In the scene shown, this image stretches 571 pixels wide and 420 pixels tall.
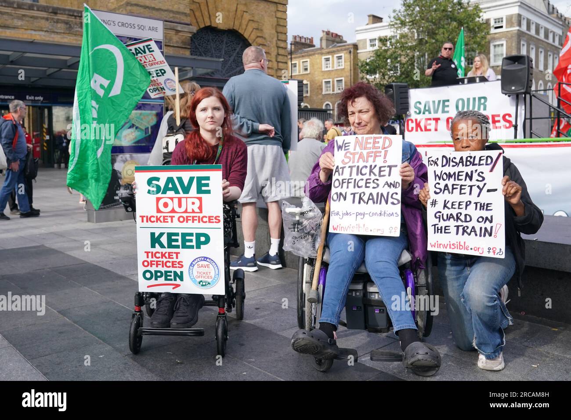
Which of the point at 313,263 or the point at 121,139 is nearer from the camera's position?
the point at 313,263

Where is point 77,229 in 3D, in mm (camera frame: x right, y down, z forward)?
(-3286, 302, 8820)

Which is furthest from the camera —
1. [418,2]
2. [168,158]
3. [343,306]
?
[418,2]

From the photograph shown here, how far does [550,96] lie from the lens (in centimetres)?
6009

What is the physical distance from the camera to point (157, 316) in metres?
3.58

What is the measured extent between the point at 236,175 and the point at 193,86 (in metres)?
2.82

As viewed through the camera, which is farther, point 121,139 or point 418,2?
point 418,2

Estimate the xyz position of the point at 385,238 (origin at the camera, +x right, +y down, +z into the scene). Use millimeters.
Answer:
(609, 172, 3389)

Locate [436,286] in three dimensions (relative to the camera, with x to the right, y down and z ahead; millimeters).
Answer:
(1277, 649, 4727)

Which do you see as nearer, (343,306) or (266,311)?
(343,306)

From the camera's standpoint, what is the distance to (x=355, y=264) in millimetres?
3307

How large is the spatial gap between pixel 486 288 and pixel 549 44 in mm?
67818

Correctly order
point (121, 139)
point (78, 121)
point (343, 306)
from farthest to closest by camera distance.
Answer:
point (121, 139) → point (78, 121) → point (343, 306)

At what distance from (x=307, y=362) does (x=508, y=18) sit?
5865cm

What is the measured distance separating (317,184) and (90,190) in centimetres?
246

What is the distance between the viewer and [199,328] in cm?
346

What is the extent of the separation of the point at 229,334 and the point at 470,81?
724 cm

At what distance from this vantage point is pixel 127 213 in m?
9.86

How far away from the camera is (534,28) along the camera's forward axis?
57469mm

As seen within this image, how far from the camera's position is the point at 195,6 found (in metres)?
23.2

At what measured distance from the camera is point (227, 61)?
966 inches

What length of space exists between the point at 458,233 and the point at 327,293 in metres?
0.91

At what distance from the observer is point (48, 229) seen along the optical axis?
871cm
